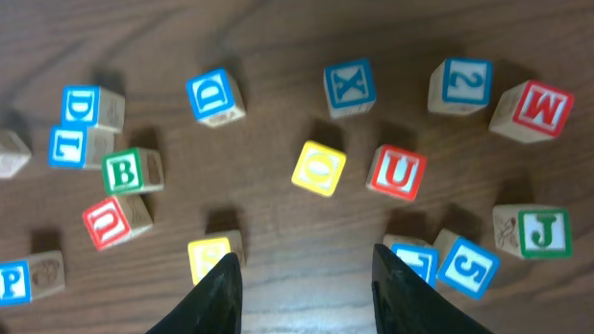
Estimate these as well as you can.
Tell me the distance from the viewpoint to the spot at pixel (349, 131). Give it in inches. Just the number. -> 9.5
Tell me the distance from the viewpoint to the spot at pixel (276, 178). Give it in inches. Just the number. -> 9.6
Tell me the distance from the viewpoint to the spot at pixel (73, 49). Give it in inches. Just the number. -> 10.6
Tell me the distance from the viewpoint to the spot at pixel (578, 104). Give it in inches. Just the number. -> 8.8
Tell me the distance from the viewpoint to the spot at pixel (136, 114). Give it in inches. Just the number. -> 10.2
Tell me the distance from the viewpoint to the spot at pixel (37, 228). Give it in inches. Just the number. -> 10.4
